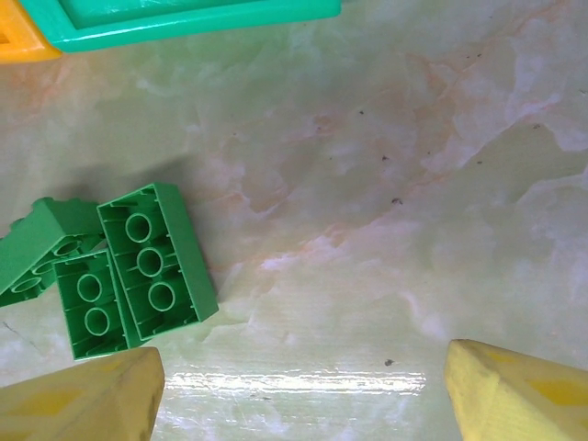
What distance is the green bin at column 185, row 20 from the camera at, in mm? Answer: Approximately 136 mm
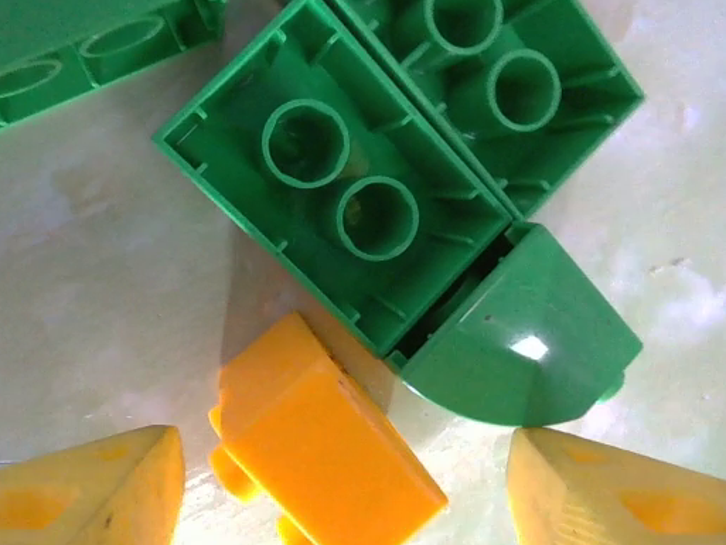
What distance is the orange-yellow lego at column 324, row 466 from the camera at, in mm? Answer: Approximately 80 mm
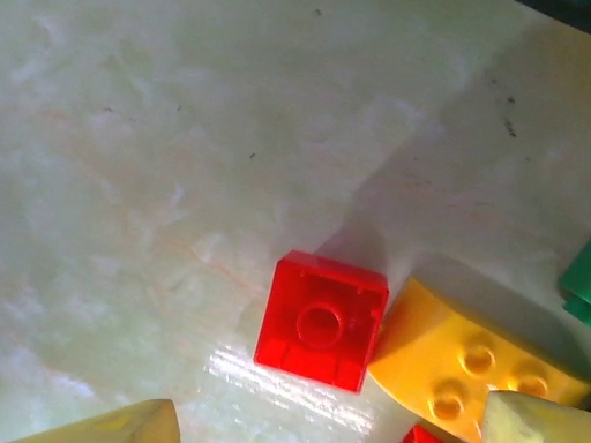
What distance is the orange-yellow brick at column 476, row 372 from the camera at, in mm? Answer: Approximately 118 mm
